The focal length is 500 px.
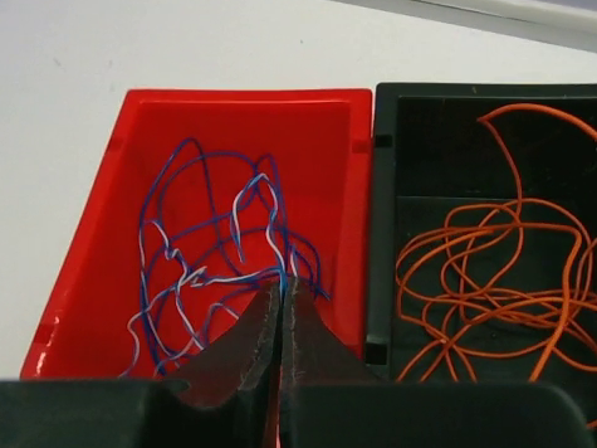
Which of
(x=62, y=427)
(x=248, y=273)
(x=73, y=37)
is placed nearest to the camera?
(x=62, y=427)

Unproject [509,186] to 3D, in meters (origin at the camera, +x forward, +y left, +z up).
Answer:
(0.253, -0.108, 0.019)

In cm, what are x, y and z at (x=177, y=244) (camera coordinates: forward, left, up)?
(27.4, 6.6, -1.1)

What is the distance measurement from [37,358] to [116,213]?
0.223 feet

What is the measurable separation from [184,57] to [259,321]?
0.314 m

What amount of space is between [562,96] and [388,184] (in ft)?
0.281

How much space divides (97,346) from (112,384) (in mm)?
192

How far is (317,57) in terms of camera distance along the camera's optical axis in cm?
35.5

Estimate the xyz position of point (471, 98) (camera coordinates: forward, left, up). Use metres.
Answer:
(0.213, -0.075, 0.054)

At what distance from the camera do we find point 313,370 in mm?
81

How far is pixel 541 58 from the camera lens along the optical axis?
0.326 metres

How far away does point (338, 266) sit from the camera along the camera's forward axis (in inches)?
7.22

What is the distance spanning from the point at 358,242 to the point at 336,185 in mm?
76

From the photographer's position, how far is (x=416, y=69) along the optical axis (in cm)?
33.5

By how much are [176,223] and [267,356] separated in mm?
196

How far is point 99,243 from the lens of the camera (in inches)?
8.14

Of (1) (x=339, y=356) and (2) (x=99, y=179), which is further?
(2) (x=99, y=179)

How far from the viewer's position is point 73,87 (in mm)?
374

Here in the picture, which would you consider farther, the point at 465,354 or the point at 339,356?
the point at 465,354

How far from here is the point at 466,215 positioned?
0.861 ft

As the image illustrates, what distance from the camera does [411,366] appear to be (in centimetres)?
22.6

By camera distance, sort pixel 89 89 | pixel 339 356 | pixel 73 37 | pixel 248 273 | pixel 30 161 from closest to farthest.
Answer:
pixel 339 356 < pixel 248 273 < pixel 30 161 < pixel 89 89 < pixel 73 37
